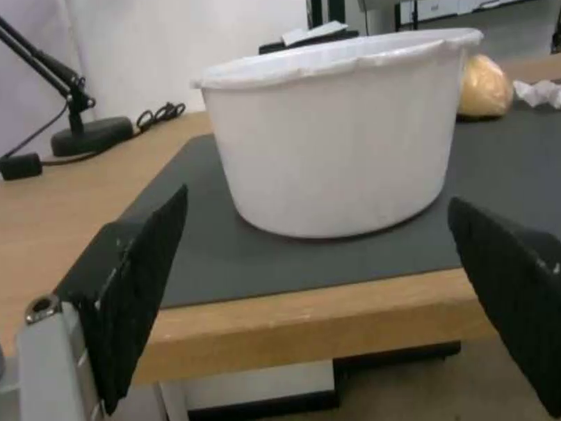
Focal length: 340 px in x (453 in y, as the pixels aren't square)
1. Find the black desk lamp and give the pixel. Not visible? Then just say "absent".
column 78, row 100
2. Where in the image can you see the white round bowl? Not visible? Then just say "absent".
column 336, row 129
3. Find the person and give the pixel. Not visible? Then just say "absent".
absent
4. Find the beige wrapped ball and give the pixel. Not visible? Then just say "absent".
column 484, row 86
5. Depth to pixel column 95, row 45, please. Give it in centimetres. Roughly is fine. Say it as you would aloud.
Eighty centimetres
